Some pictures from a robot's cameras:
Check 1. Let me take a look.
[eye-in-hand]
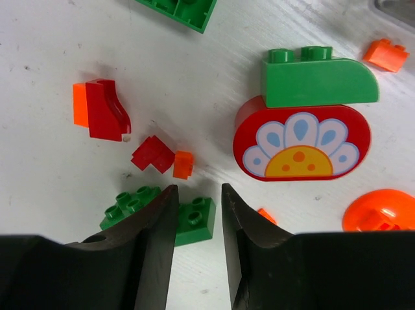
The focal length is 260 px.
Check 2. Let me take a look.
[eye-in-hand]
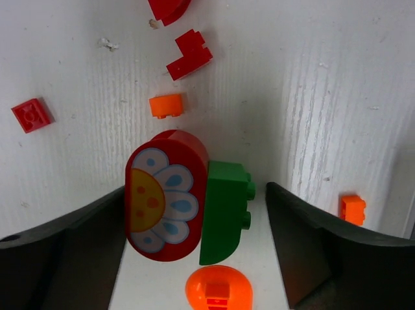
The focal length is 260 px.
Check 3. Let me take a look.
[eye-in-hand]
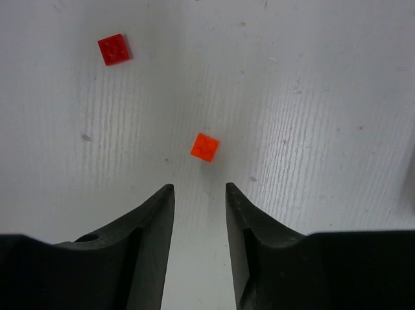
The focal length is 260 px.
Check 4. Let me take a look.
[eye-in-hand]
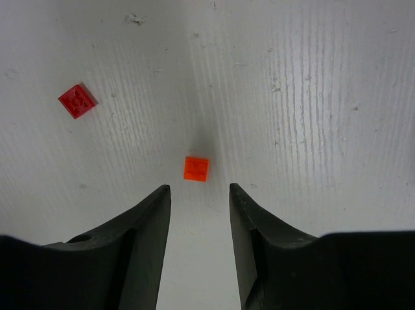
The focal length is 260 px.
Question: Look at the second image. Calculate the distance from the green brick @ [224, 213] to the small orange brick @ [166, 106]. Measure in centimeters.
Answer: Around 6.3 cm

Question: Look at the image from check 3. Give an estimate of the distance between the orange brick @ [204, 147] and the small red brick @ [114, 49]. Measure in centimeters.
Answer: Around 8.8 cm

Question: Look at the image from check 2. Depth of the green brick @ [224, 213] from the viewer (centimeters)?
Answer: Around 12.1 cm

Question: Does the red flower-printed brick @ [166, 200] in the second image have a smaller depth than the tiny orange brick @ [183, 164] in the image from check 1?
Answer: Yes

